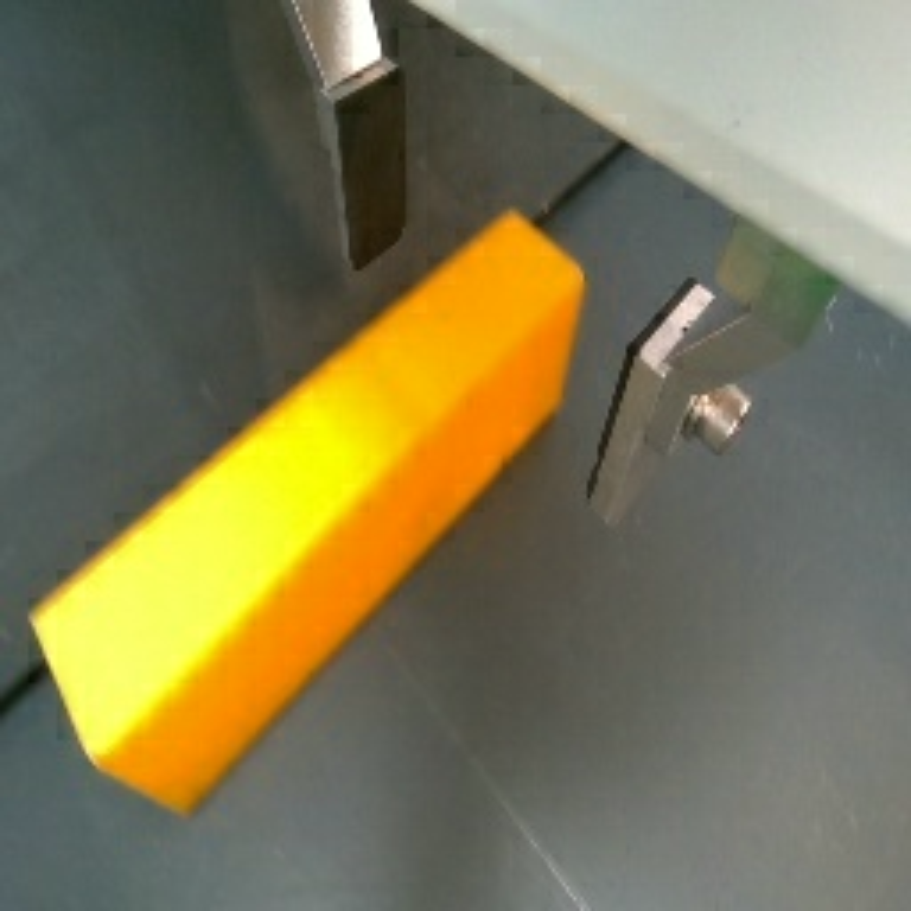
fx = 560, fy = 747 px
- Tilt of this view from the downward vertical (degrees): 34
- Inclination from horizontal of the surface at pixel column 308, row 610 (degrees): 90
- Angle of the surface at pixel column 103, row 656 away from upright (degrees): 89
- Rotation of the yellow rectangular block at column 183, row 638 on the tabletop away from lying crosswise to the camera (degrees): 44
